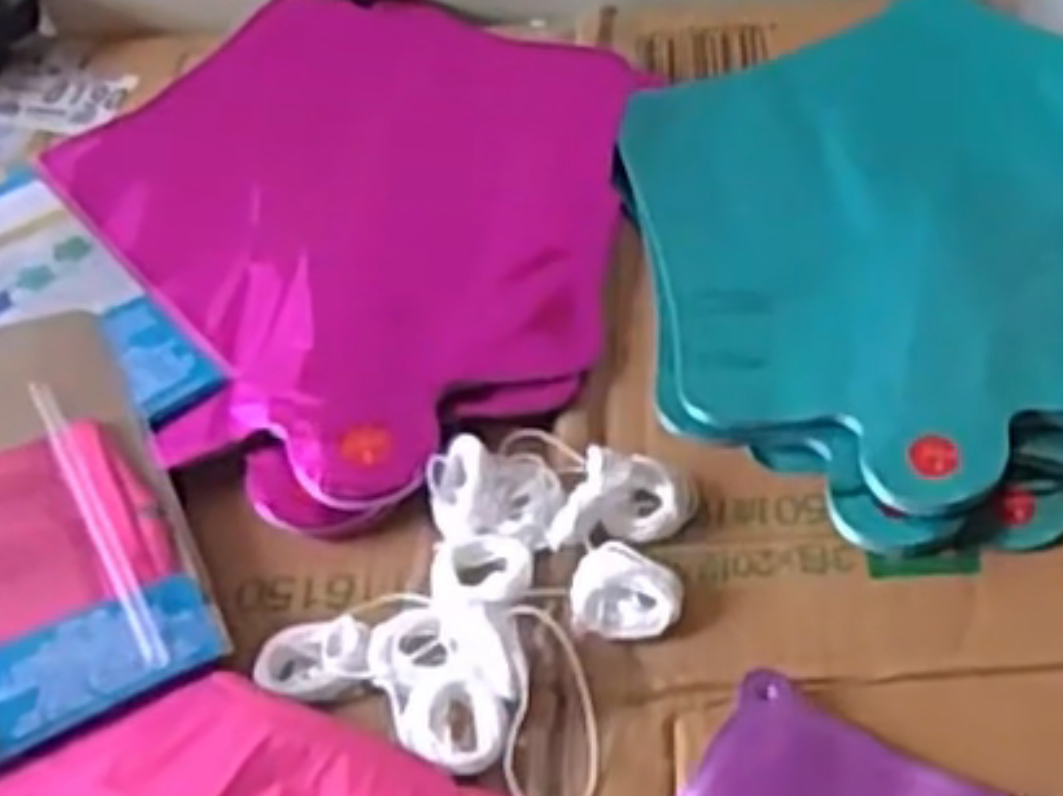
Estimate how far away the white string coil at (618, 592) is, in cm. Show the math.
Edge pixels: (567, 592), (683, 592)
Actual size ≈ 3.3 cm
Apparent size = 683 - 567 = 116 px
Focal length ≈ 1590 px
Distance = focal length · actual size / apparent size = 1590 · 3.3 / 116 = 45.2 cm
